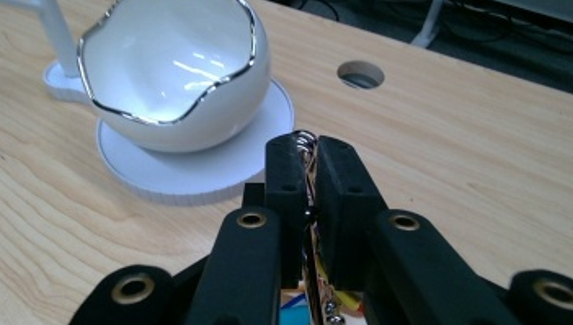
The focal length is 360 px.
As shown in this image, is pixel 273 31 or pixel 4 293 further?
pixel 273 31

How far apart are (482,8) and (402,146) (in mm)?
1855

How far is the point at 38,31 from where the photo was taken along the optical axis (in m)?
0.409

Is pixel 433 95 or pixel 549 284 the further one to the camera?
pixel 433 95

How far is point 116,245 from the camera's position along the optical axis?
0.243m

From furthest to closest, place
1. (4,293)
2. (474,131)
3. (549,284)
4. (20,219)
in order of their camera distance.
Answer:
(474,131), (20,219), (4,293), (549,284)

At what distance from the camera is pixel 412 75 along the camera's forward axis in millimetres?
376

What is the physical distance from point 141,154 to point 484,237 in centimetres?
26.4

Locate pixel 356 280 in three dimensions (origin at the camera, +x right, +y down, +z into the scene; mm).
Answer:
(16, 26, 81)

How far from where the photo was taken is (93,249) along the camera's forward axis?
0.241 meters

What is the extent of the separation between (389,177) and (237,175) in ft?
0.400

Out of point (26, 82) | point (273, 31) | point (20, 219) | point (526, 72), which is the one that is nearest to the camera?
point (20, 219)

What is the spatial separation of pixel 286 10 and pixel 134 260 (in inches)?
14.09

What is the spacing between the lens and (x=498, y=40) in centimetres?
164.7

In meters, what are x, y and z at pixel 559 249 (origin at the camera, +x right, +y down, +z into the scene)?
(0.192, 0.061, 0.255)

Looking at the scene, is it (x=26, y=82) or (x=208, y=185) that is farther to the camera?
(x=26, y=82)

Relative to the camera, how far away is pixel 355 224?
78mm

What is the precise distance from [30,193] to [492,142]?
38.6 cm

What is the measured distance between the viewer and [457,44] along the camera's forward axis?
1.611 meters

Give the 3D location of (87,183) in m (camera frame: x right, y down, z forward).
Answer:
(-0.157, 0.017, 0.275)

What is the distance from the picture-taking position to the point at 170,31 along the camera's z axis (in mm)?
300

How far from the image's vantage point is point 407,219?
0.073 metres

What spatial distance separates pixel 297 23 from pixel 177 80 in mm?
204
